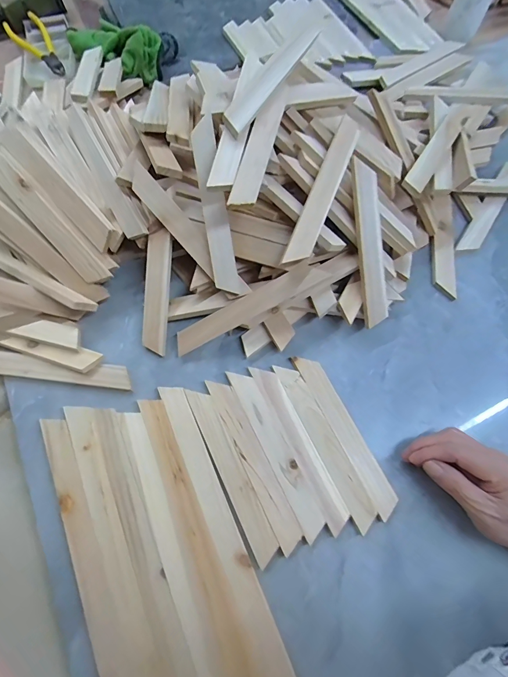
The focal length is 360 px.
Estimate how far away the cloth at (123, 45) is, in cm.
57.4
